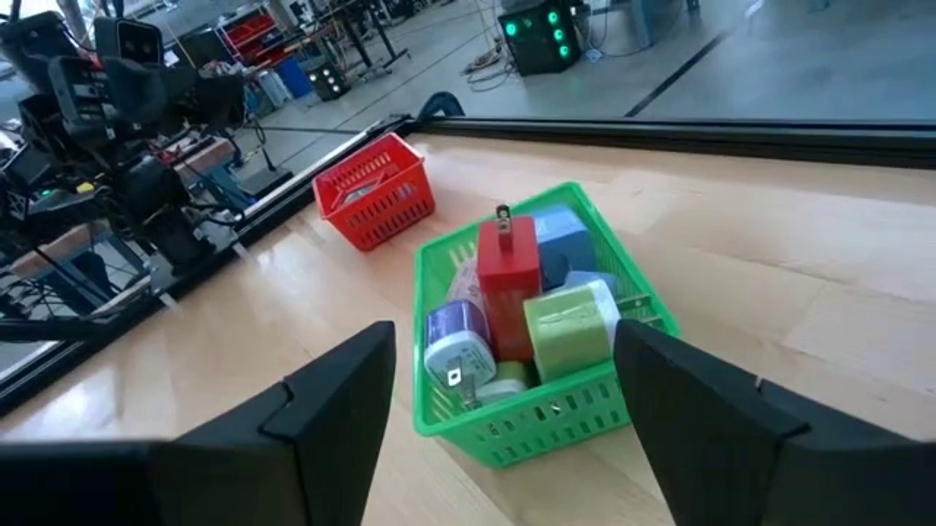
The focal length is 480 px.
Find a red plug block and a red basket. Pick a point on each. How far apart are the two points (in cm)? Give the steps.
Red plug block: pixel (508, 253), depth ~ 21.4 cm
Red basket: pixel (372, 173), depth ~ 58.1 cm
Offset across the image ~ 16.9 cm
Depth offset = 58.1 - 21.4 = 36.7 cm
Straight-line distance = sqrt(offset across the image**2 + depth offset**2) = sqrt(16.9**2 + 36.7**2) = 40.4 cm
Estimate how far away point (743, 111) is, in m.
2.041
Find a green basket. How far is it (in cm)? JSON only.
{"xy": [574, 408], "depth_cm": 19.9}
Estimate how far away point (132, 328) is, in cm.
60.7
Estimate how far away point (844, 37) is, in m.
2.147
